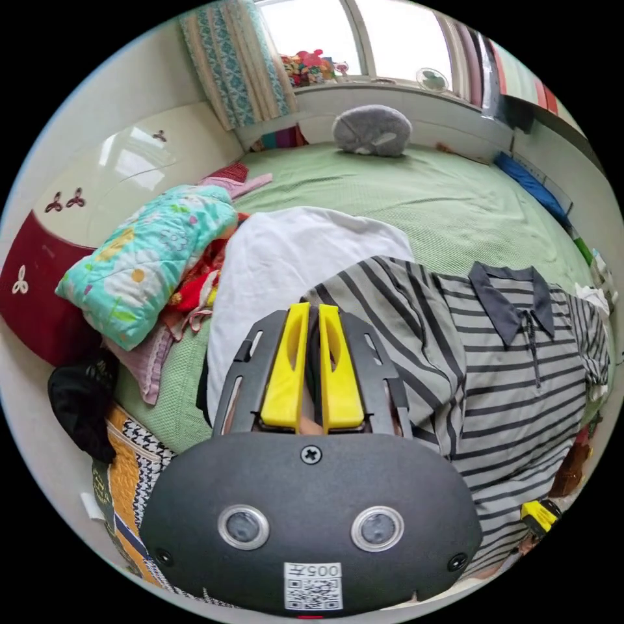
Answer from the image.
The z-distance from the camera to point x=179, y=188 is 0.45 m.
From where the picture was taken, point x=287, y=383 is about 0.07 m away.
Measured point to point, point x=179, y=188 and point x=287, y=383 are 0.78 m apart.
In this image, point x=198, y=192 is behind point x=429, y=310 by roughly 0.21 m.
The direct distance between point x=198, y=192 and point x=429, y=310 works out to 0.70 m.
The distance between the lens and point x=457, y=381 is 0.17 m.
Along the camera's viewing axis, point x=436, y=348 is 0.21 m out.
